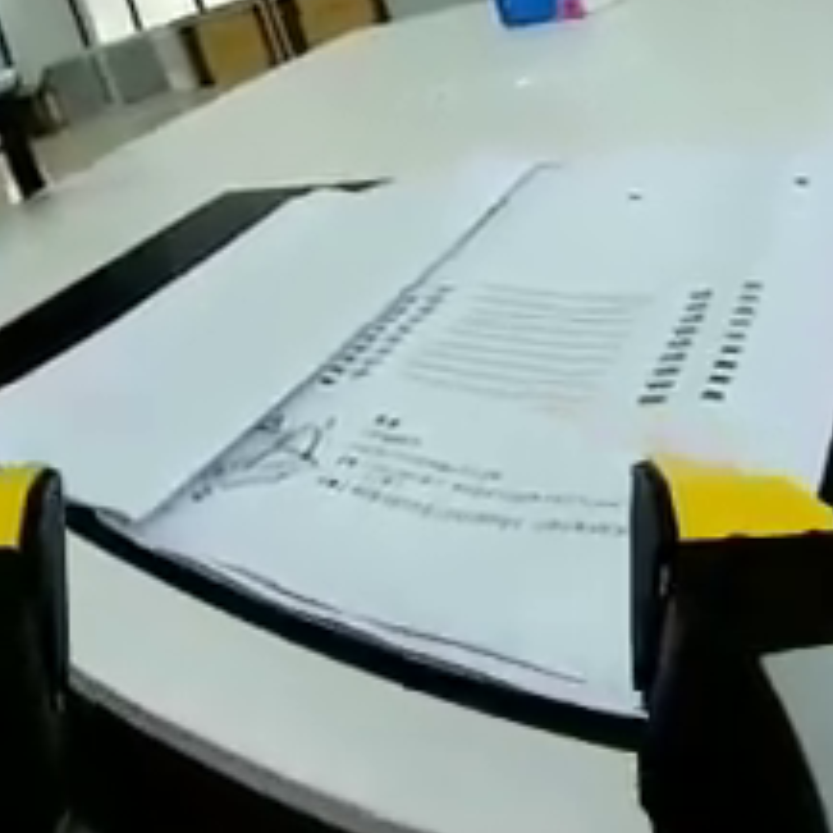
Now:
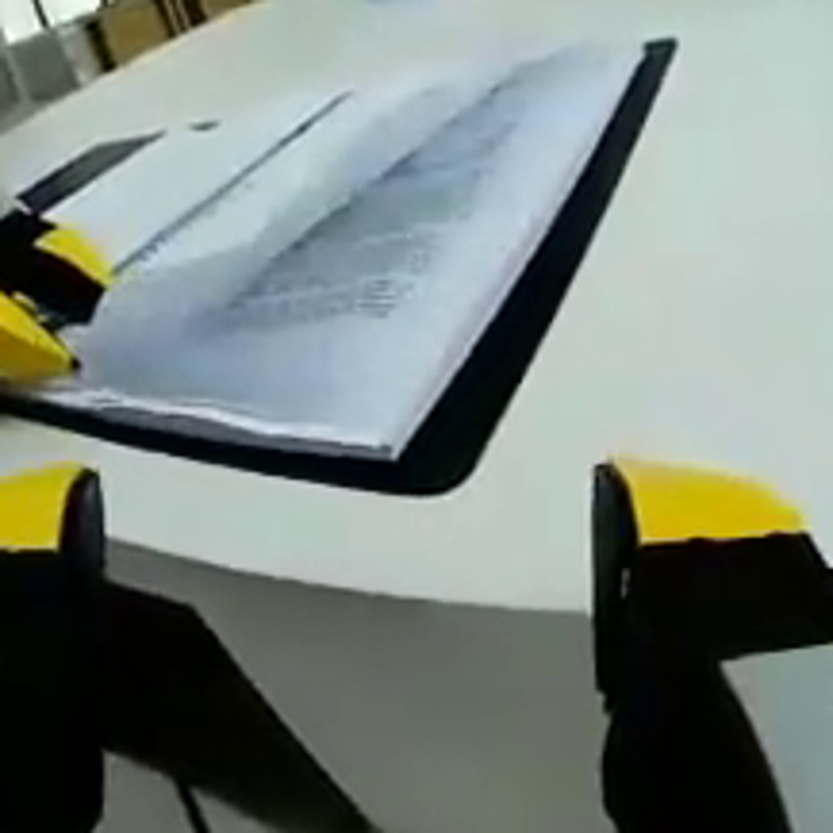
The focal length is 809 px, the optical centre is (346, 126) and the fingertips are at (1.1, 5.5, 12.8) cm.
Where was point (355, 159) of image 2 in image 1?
[553, 246]
